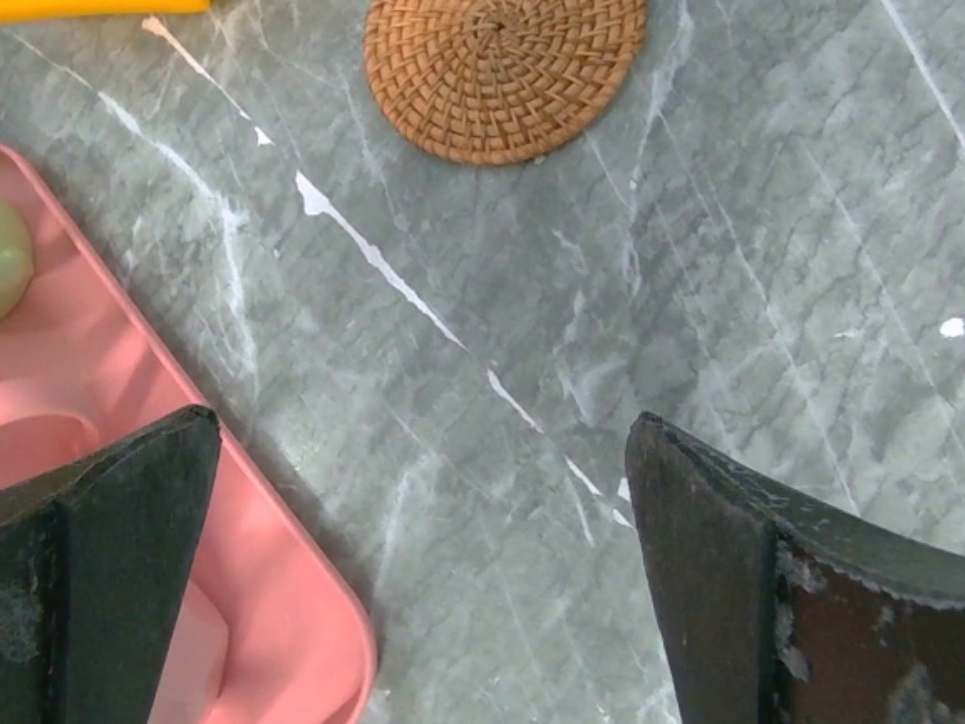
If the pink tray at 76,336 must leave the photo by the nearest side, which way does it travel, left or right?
left
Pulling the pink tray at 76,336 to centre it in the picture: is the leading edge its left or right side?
right
